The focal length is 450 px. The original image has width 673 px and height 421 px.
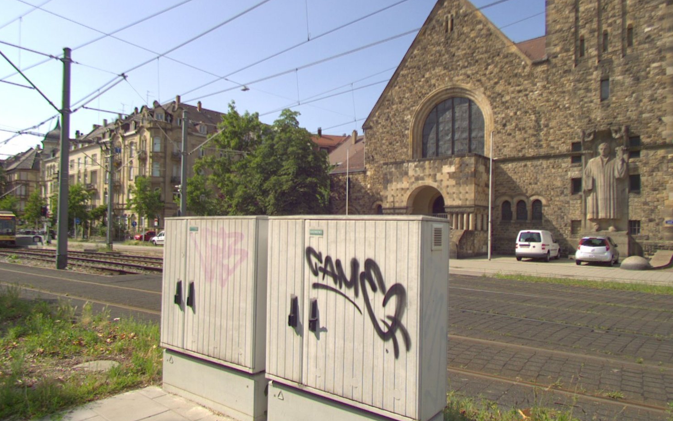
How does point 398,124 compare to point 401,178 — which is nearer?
point 401,178

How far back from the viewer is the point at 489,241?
27818mm

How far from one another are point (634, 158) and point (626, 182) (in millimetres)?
1485

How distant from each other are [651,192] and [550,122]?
24.0 feet

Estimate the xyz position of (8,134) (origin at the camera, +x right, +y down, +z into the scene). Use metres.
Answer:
(-19.70, -4.46, 26.17)

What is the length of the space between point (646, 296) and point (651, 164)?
2095cm

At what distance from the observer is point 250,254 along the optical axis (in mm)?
3107

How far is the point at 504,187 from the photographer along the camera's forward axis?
33.0 metres

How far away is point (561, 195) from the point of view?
30.6m

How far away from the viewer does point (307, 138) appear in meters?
38.9

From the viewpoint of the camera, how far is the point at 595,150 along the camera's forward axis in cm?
2956

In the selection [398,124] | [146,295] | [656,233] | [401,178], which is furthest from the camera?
[398,124]

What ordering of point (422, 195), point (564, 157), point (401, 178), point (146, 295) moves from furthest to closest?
point (422, 195)
point (401, 178)
point (564, 157)
point (146, 295)

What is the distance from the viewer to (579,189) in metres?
30.1

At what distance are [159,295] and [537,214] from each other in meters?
28.6

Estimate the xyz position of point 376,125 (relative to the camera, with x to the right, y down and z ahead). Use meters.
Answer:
(3.52, -7.32, 40.19)

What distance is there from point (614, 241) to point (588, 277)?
18.7 metres

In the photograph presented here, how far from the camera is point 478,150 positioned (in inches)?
1381

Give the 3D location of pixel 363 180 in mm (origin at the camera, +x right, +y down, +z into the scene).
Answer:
(2431, -2616, 40980)

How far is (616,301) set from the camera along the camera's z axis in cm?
992

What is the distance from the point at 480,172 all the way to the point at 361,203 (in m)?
12.3

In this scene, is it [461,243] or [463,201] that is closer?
[461,243]
